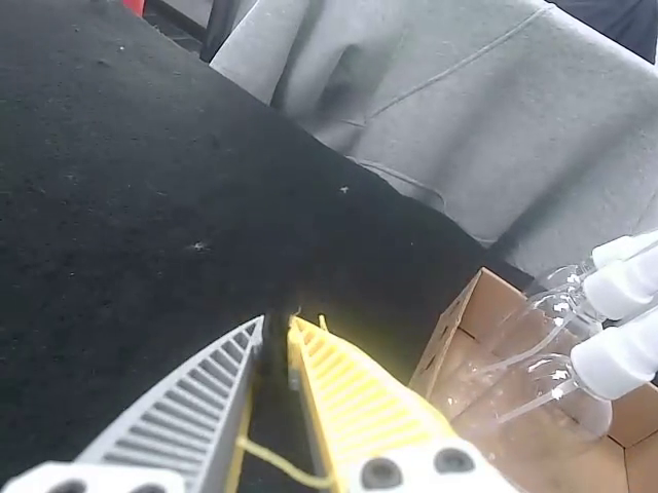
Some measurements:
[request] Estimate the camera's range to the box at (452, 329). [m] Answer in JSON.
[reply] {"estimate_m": 0.258}
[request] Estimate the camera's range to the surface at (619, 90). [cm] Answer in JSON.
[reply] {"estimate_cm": 52.0}
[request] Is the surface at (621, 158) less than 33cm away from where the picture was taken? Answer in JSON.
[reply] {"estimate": false}
